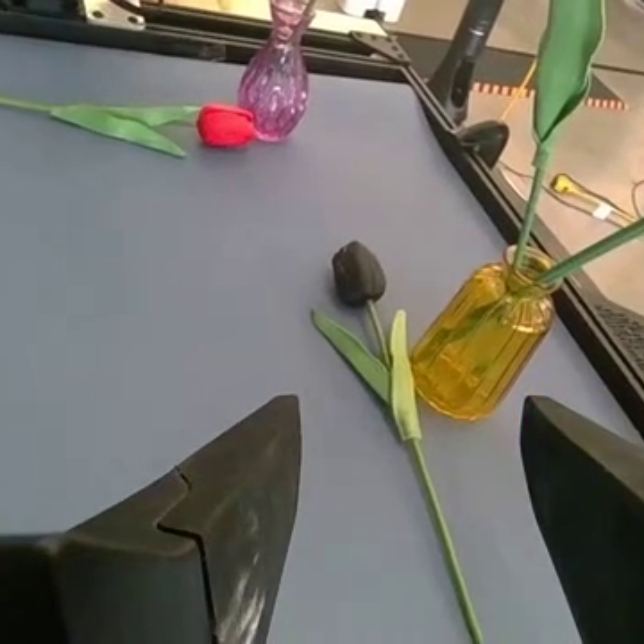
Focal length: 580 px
Q: Scanning this photo from bottom to top, which of the red tulip at (228, 131) or the yellow vase do you reach last?
A: the red tulip
Q: Would turning the camera left swing it toward or away from the yellow vase?
A: away from
Q: If every pixel's x is replaced by image width minus x, does the yellow vase then sit to the right or left of the black tulip at (358, 274)?
A: left
Q: If a printer prints this photo starting from its bottom edge, which of the red tulip at (228, 131) or the black tulip at (358, 274) gets printed first?
A: the black tulip
Q: To crop this photo so the red tulip at (228, 131) is cut out but the black tulip at (358, 274) stays in, which side should be trimmed: right or left?
A: left
